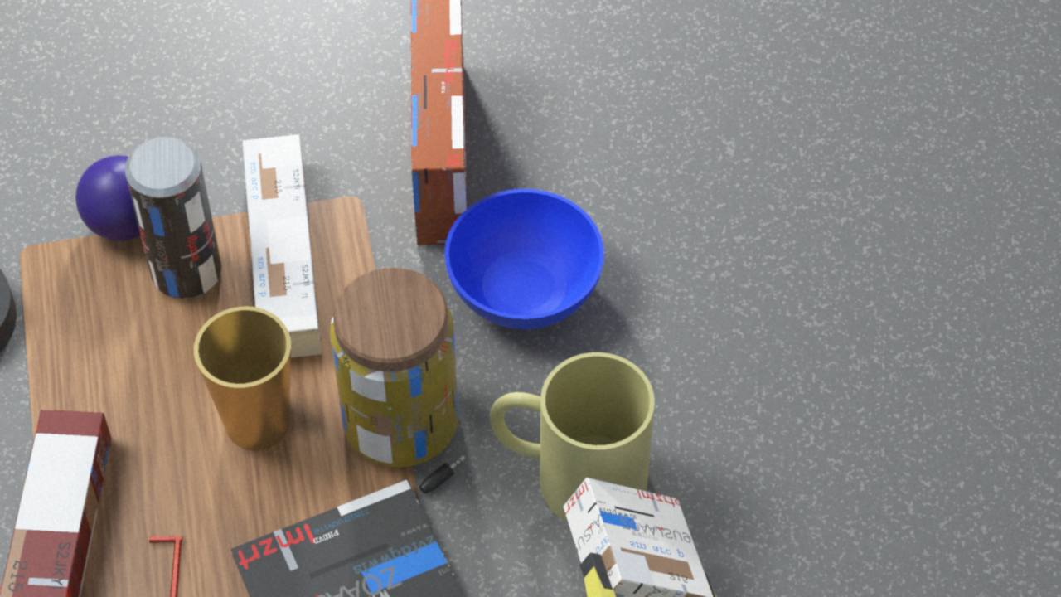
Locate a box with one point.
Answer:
(438,118)

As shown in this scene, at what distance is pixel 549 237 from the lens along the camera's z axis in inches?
64.79

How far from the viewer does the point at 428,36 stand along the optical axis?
1.65 m

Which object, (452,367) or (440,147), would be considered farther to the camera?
(440,147)

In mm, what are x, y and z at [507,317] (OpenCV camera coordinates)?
(-16, 13, 1566)

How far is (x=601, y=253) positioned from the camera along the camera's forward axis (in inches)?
62.89

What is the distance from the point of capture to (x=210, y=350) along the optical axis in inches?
59.42

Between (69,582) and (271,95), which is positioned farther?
(271,95)

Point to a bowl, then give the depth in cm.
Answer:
(524, 258), 164.6 cm

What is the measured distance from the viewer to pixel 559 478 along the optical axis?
1.48 metres

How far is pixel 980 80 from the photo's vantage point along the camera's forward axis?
1750mm

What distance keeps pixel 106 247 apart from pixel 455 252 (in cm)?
26.8

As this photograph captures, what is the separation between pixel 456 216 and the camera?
1.63 metres

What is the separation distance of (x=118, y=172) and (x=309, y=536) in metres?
0.32

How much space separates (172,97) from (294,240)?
20.3cm

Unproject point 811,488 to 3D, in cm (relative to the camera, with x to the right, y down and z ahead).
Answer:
(19.8, 13.4, 153.9)

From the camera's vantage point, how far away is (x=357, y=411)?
1.50 m

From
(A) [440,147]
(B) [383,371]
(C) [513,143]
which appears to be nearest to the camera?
(B) [383,371]

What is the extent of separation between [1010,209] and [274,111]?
0.58 metres
